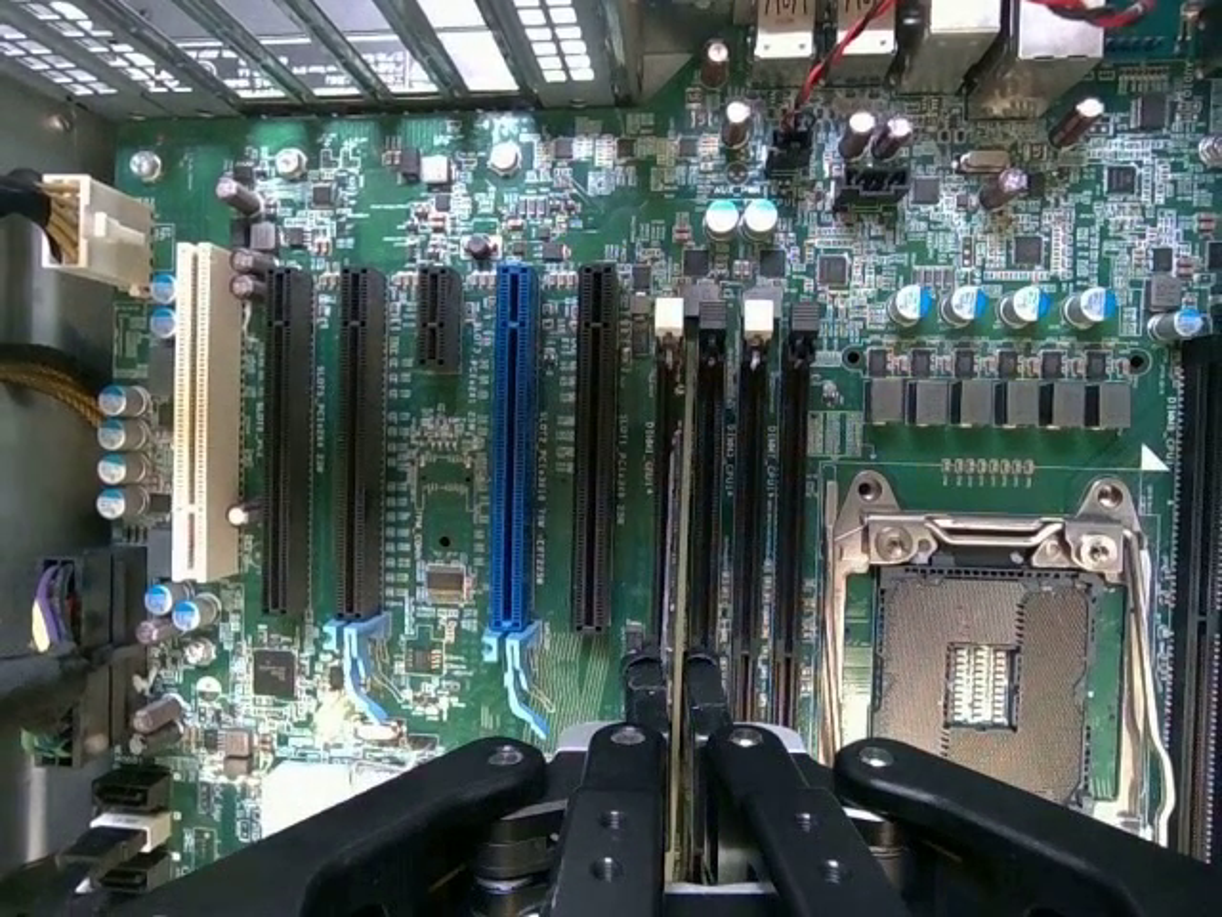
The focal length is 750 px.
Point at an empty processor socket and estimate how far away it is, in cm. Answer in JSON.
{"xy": [991, 652], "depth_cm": 18.1}
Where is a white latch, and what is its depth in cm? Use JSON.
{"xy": [671, 316], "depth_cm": 17.1}
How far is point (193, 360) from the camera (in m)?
0.188
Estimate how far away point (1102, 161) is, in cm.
17.8
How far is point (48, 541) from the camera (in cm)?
19.3
